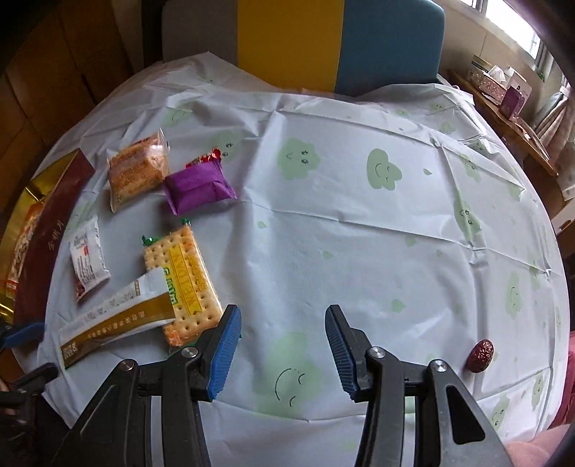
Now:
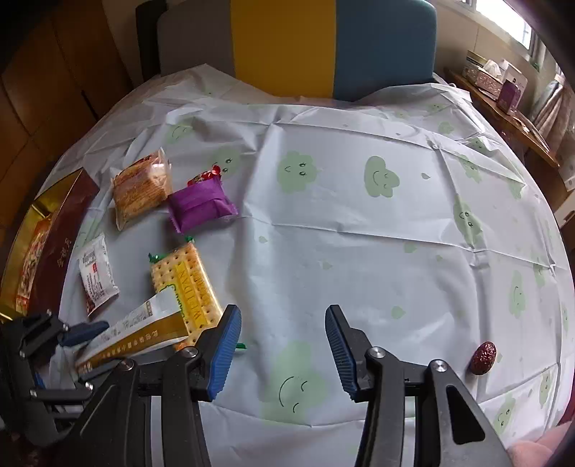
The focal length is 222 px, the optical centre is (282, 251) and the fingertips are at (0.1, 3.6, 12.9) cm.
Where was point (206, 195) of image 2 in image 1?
[205, 177]
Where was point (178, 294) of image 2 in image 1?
[171, 278]
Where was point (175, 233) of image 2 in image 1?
[171, 215]
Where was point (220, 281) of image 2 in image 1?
[216, 266]
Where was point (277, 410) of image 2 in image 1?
[273, 404]
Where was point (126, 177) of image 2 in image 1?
[123, 157]
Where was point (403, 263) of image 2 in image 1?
[403, 256]
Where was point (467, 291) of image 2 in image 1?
[466, 288]
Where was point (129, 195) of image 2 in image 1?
[125, 176]
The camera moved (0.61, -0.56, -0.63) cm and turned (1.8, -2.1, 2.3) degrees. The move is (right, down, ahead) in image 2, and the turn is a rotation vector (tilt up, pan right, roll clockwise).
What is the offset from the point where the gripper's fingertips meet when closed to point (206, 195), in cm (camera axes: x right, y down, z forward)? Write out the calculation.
Same point in image 1: (205, 177)
Lens distortion: small
Corrected for the turn = (205, 177) rotated by (-1.8, 2.1, -2.3) degrees = (212, 188)
Shift in y = 188 - 195 = -7 px, too small to triangulate
Depth ~ 19.4 cm
Right of the camera ~ -7.1 cm
Down from the camera ~ -5.2 cm
From the fingertips = (right, down, depth) - fingertips = (-7.1, -5.2, 19.4) - (0.1, 3.6, 12.9) = (-7.2, -8.8, 6.5) cm
Is that point where the fingertips would close? no
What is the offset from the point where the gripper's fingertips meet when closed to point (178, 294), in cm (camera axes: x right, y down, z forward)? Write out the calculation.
Same point in image 1: (171, 278)
Lens distortion: small
Corrected for the turn = (171, 278) rotated by (-1.8, 2.1, -2.3) degrees = (182, 289)
Shift in y = 289 - 294 = -5 px, too small to triangulate
Depth ~ 15.9 cm
Right of the camera ~ -8.2 cm
Down from the camera ~ 3.4 cm
From the fingertips = (right, down, depth) - fingertips = (-8.2, 3.4, 15.9) - (0.1, 3.6, 12.9) = (-8.3, -0.2, 3.0) cm
Is that point where the fingertips would close? no
